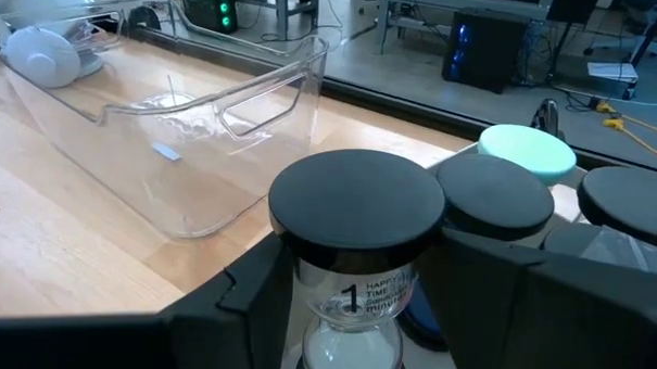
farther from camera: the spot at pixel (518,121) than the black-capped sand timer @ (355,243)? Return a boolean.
True

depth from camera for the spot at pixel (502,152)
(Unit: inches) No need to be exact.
Somewhere near 7 inches.

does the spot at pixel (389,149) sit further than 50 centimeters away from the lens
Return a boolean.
False

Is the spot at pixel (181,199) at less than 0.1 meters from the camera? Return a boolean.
False

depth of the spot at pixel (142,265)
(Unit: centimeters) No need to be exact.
About 23 centimeters from the camera.

